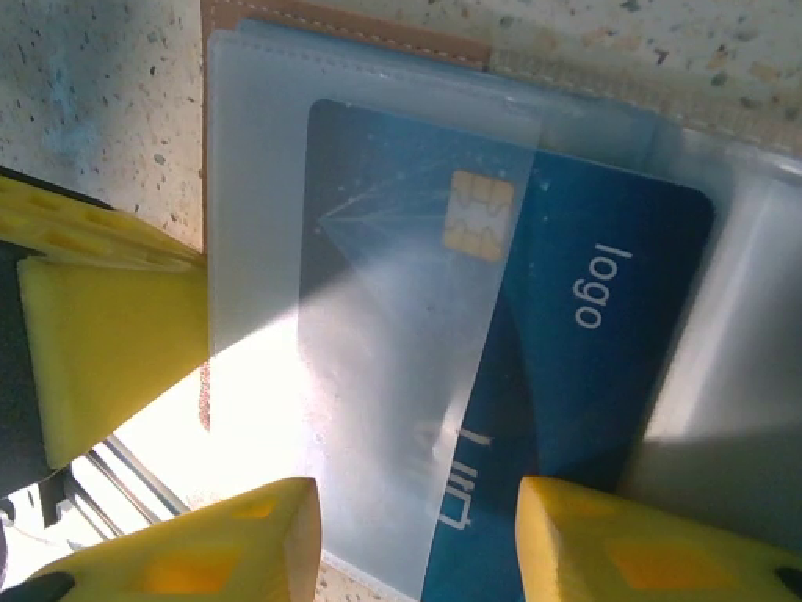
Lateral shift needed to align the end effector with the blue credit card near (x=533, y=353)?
right 1.5 cm

